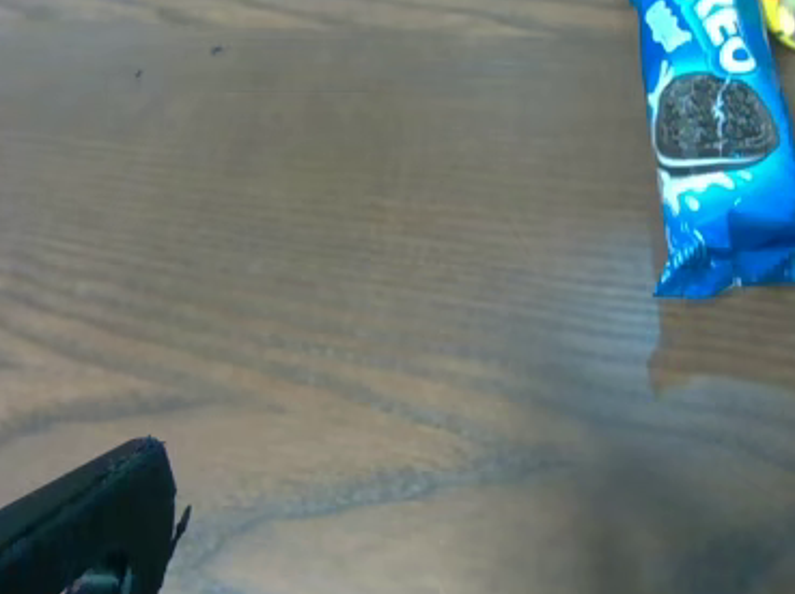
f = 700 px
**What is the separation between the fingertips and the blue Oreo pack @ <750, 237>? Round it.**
13 cm

